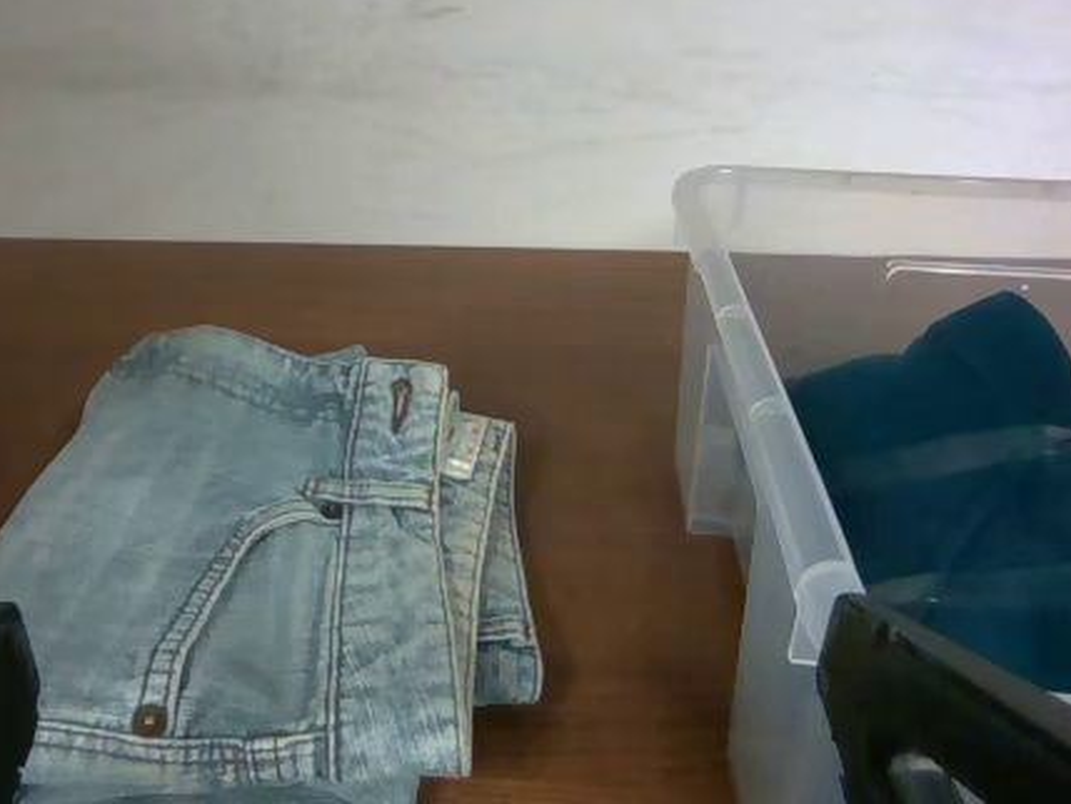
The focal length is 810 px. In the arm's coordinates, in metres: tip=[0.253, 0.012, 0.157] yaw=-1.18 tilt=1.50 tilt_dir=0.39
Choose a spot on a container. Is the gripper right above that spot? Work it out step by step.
Container: pixel (840, 255)
Where the gripper would land: below the image
Gap right in the image ≈ 0.180 m
Gap up in the image ≈ 0.269 m
Image right, in the arm's axes = (cos(yaw), sin(yaw)) = (cos(-1.18), sin(-1.18)) = (0.381, -0.925)
Image up, in the arm's axes = (-sin(yaw), cos(yaw)) = (0.925, 0.381)
Move = gap right × image right + gap up × image up = 0.180 × (0.381, -0.925) + 0.269 × (0.925, 0.381) = (0.317, -0.064) m
Target = tip + move = (0.253, 0.012) + (0.317, -0.064) = (0.570, -0.052) m
Distance to move = √(0.317² + (-0.064)²) = 0.323 m
Lined up (within 0.02 m)? 0.323 ≥ 0.02, so no
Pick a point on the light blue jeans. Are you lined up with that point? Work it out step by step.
Light blue jeans: pixel (250, 565)
Where the gripper would land: below the image
Gap right in the image ≈ -0.066 m
Gap up in the image ≈ 0.152 m
Image right, in the arm's axes = (cos(yaw), sin(yaw)) = (cos(-1.18), sin(-1.18)) = (0.381, -0.925)
Image up, in the arm's axes = (-sin(yaw), cos(yaw)) = (0.925, 0.381)
Move = gap right × image right + gap up × image up = -0.066 × (0.381, -0.925) + 0.152 × (0.925, 0.381) = (0.115, 0.119) m
Target = tip + move = (0.253, 0.012) + (0.115, 0.119) = (0.368, 0.131) m
Distance to move = √(0.115² + 0.119²) = 0.165 m
Lined up (within 0.02 m)? 0.165 ≥ 0.02, so no
